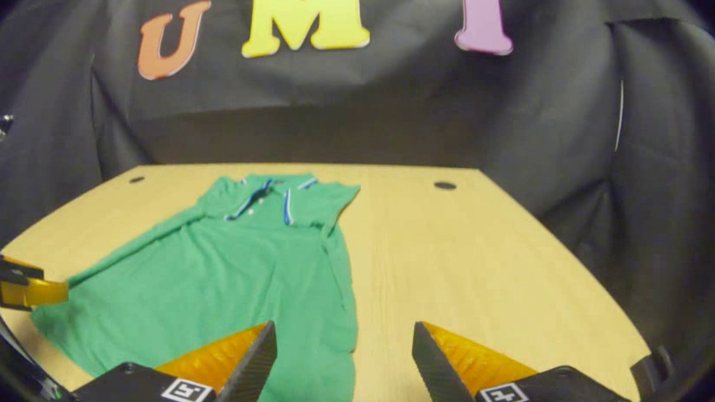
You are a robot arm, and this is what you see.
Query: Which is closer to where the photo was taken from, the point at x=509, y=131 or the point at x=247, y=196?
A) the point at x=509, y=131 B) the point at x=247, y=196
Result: B) the point at x=247, y=196
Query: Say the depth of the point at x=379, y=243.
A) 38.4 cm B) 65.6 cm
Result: A) 38.4 cm
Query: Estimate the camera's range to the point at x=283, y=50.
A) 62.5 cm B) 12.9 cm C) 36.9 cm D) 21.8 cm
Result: A) 62.5 cm
